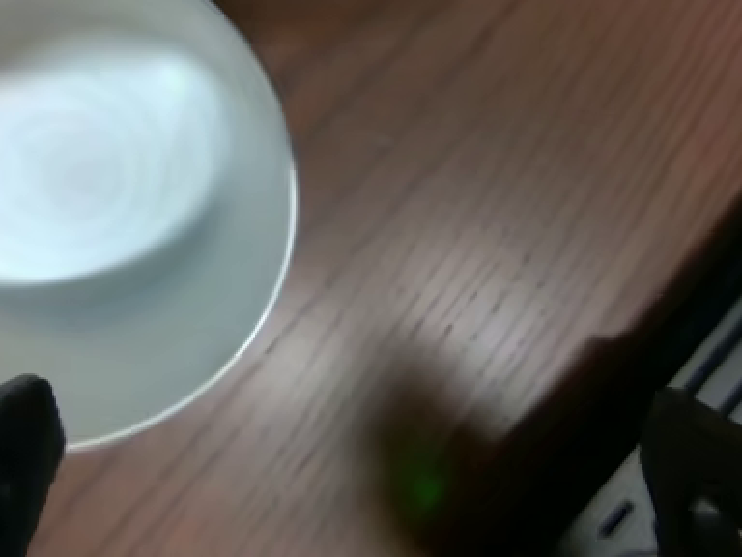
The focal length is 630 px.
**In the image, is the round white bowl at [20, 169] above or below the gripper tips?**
above

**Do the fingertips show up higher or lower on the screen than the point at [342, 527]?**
higher

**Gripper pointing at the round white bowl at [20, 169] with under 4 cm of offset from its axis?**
no

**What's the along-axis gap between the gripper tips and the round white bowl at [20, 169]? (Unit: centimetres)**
8.8

